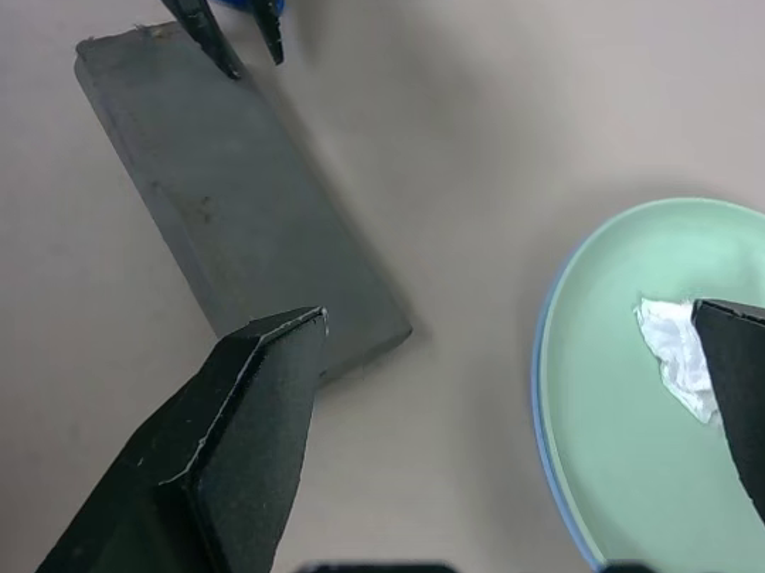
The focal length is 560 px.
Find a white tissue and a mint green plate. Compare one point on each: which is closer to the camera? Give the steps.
White tissue: pixel (666, 321), depth ≈ 23.4 cm
Mint green plate: pixel (643, 480), depth ≈ 20.7 cm
Comparison: 20.7 < 23.4
Closer to the camera: mint green plate
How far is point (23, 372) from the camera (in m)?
0.172
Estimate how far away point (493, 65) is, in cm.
27.6
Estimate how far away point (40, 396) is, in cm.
17.1
